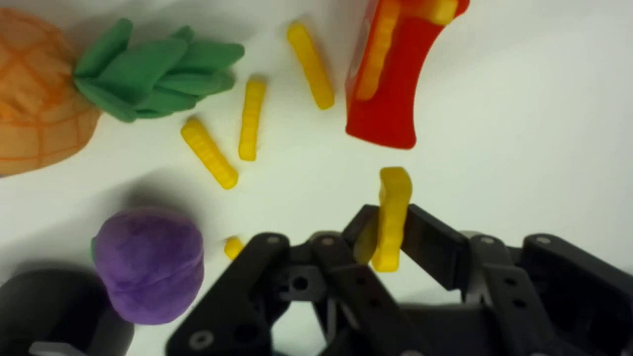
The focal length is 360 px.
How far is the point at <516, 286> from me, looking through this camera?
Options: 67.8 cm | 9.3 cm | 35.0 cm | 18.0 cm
9.3 cm

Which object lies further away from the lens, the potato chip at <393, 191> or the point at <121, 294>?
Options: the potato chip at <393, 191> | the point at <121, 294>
the point at <121, 294>

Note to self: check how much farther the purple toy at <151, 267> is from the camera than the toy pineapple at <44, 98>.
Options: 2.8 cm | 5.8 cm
5.8 cm

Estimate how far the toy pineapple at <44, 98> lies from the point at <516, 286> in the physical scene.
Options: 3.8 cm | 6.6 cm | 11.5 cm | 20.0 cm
20.0 cm

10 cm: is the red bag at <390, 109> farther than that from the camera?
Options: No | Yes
Yes

